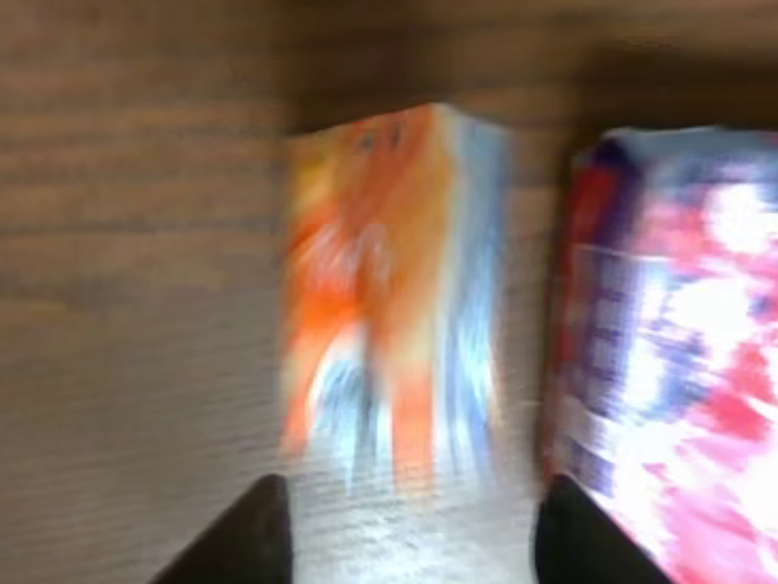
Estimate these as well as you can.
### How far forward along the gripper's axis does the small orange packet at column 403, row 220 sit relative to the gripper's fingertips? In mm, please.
90 millimetres

